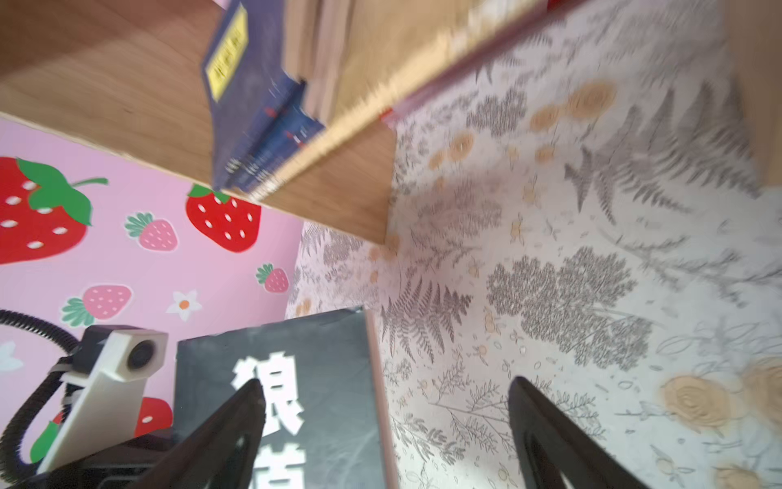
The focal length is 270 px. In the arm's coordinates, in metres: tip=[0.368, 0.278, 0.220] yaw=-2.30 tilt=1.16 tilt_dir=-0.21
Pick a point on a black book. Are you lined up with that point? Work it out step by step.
Black book: pixel (330, 380)
Going straight down, the gripper lands at: (583, 393)
Gap right in the picture ≈ -0.065 m
Gap up in the picture ≈ 0.005 m
Picture right, in the arm's axes = (cos(yaw), sin(yaw)) = (cos(-2.30), sin(-2.30)) = (-0.666, -0.746)
Picture up, in the arm's axes = (-sin(yaw), cos(yaw)) = (0.746, -0.666)
Move = gap right × picture right + gap up × picture up = -0.065 × (-0.666, -0.746) + 0.005 × (0.746, -0.666) = (0.047, 0.045) m
Goal = tip + move = (0.368, 0.278) + (0.047, 0.045) = (0.415, 0.323) m
Distance to move = √(0.047² + 0.045²) = 0.065 m
Lined up (within 0.02 m)? 0.065 ≥ 0.02, so no
